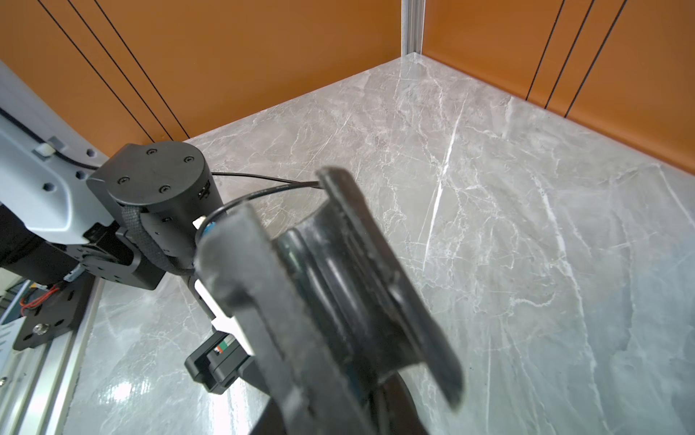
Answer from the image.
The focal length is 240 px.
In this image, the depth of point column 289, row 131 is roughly 49.5 cm.
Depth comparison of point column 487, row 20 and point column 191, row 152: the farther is point column 487, row 20.
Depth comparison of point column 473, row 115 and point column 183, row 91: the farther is point column 183, row 91.
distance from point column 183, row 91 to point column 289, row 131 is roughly 26.2 cm
